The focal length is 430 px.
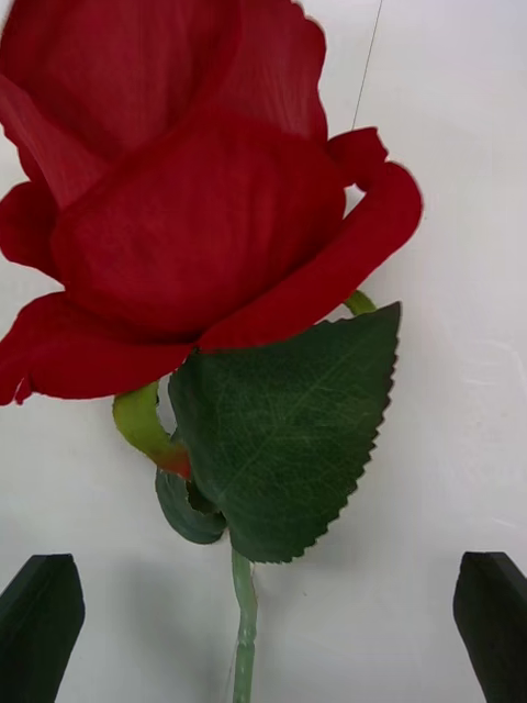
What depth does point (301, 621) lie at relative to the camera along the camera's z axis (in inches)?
5.72

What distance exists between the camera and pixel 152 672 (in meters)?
0.15

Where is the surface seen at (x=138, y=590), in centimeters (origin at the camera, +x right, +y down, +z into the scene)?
(-4.1, 8.1, 14.6)

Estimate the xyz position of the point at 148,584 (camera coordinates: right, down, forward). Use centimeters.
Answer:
(-3.7, 7.9, 14.6)

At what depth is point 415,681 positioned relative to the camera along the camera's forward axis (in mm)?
142

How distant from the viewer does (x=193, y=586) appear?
145 millimetres

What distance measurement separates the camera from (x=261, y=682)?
146 millimetres

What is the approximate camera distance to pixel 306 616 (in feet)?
0.48

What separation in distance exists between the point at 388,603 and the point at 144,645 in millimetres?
84

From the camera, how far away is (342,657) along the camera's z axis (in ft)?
0.47

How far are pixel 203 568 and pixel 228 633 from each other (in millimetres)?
24

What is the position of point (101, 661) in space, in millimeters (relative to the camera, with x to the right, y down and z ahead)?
(-54, 107, 147)

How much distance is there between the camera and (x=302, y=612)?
14.5cm

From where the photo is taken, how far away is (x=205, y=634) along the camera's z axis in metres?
0.14
